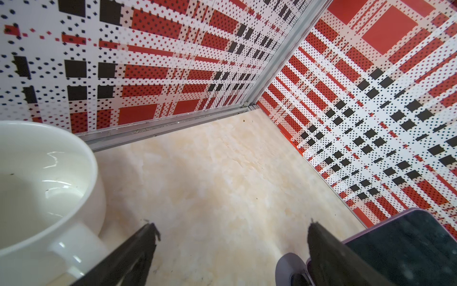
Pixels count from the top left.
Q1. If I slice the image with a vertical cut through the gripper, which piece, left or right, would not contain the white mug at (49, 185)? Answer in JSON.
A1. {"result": "right"}

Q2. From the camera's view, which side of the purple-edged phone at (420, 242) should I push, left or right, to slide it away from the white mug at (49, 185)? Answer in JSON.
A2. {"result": "left"}

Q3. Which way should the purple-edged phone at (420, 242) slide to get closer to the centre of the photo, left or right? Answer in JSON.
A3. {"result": "left"}

